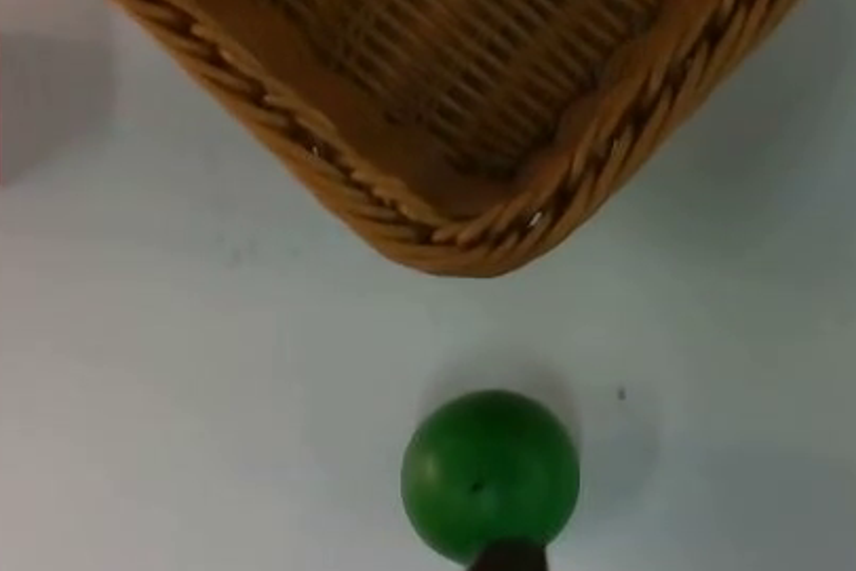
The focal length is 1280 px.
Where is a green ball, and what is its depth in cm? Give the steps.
Pixel: (490, 464)
Endpoints: (404, 494), (574, 453)
Apparent span = sqrt((574 - 404)^2 + (494 - 453)^2) = 175 px
Real span: about 4.2 cm
Distance from the camera = focal length * real span / apparent span = 1280 * 4.2 / 175 = 30.7 cm
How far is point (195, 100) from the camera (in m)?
0.356
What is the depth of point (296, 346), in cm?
34.6
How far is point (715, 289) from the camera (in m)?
0.345
